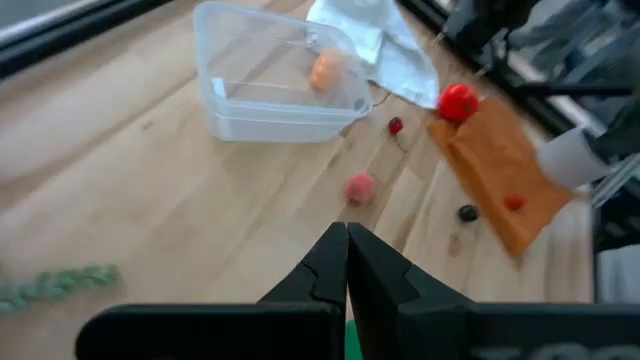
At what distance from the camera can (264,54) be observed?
1.382 feet

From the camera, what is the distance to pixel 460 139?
0.496m

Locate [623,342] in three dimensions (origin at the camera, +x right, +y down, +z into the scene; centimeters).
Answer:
(3.4, 1.8, 3.6)

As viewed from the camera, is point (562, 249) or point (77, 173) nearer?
point (77, 173)

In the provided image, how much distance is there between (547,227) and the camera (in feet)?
1.717

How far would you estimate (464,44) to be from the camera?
2.081 feet

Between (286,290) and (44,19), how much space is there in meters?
0.403

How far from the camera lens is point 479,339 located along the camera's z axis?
0.036 meters

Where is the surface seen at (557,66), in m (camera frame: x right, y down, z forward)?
(1.454, -0.720, 1.979)

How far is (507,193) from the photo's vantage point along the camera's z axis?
500 mm

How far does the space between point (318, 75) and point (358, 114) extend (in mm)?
119

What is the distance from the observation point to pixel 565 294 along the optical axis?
472 millimetres

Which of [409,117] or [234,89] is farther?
[409,117]

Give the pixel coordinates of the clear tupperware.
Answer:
(280, 85)

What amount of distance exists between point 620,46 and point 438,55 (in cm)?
193.5

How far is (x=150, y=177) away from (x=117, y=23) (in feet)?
0.624

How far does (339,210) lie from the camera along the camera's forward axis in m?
0.370

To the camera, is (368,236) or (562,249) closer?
(368,236)
